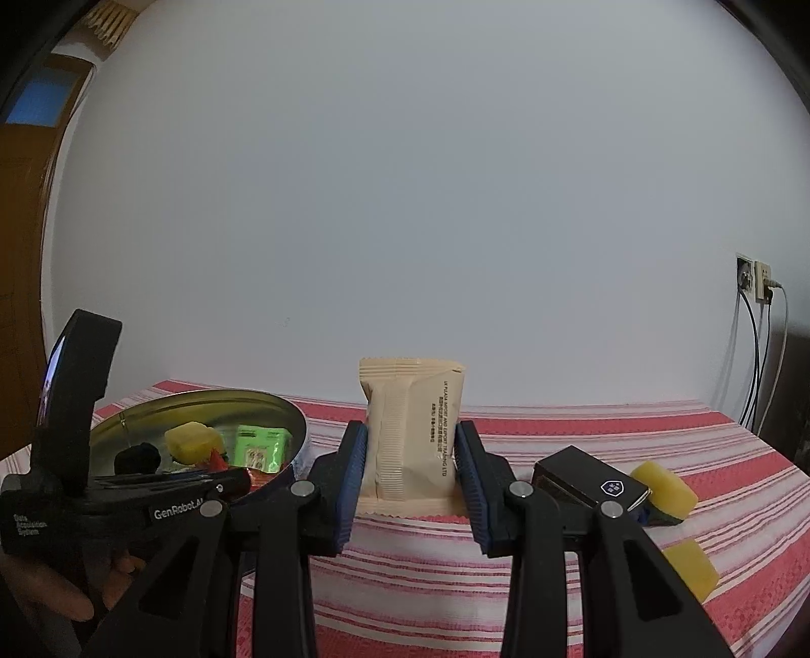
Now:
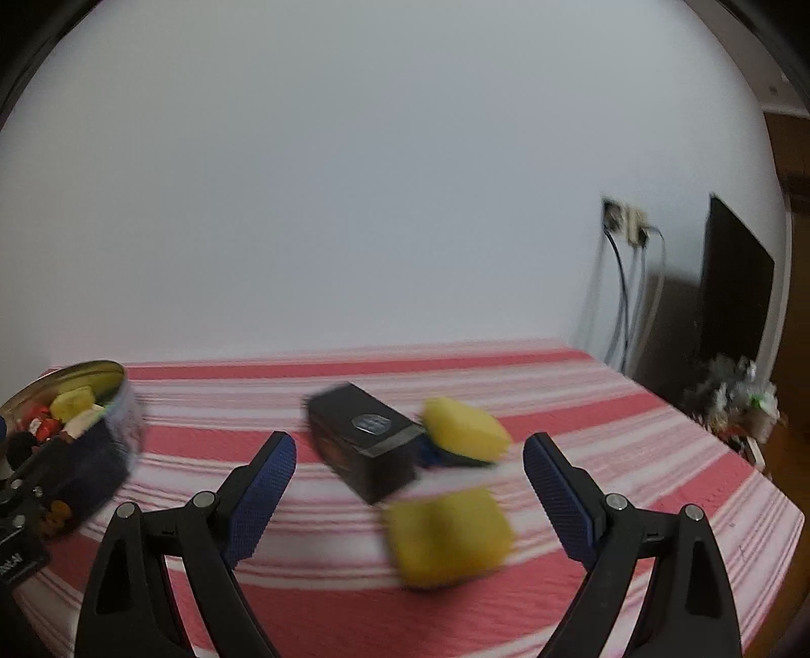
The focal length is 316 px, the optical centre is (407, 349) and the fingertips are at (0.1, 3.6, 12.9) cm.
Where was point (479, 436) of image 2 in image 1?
[685, 496]
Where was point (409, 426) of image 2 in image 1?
[640, 488]
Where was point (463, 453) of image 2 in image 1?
[668, 513]
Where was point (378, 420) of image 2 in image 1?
[614, 483]
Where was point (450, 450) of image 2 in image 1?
[663, 510]
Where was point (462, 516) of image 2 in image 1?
[681, 564]
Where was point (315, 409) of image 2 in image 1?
[551, 472]
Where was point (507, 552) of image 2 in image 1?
[714, 588]
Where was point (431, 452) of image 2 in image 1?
[644, 512]
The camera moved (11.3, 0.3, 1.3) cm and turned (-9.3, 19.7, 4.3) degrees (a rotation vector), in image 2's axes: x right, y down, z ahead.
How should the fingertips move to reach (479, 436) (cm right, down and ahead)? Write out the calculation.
Same point in image 1: (685, 496)
Lens distortion: too large to triangulate
Depth by eye ≈ 23.7 cm
Right of the camera ≈ 5.6 cm
Down from the camera ≈ 6.8 cm
From the fingertips = (right, down, depth) − fingertips = (5.6, 6.8, 23.7) − (0.1, 3.6, 12.9) = (5.5, 3.2, 10.8) cm
If I closed now, would that point be between the fingertips? no
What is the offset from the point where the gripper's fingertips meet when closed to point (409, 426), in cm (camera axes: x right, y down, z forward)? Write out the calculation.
Same point in image 1: (640, 488)
Lens distortion: too large to triangulate
Depth by eye ≈ 21.8 cm
Right of the camera = (x − centre x) × depth ÷ focal length = (409 − 407) × 21.8 ÷ 316 = 0.1 cm
Down from the camera = (y − centre y) × depth ÷ focal length = (426 − 349) × 21.8 ÷ 316 = 5.3 cm
From the fingertips = (right, down, depth) − fingertips = (0.1, 5.3, 21.8) − (0.1, 3.6, 12.9) = (0.0, 1.7, 8.9) cm
If I closed now, would that point be between the fingertips? no
